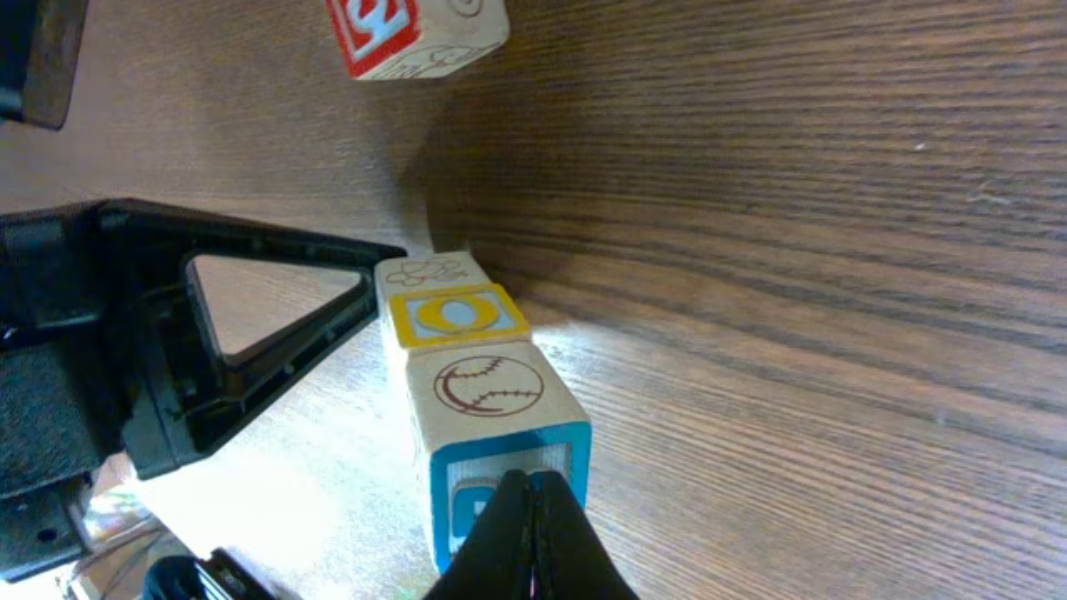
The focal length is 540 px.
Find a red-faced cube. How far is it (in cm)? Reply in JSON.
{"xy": [409, 39], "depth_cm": 12.0}
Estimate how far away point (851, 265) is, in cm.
10.9
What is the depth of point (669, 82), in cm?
11.9
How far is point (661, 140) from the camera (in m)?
0.124
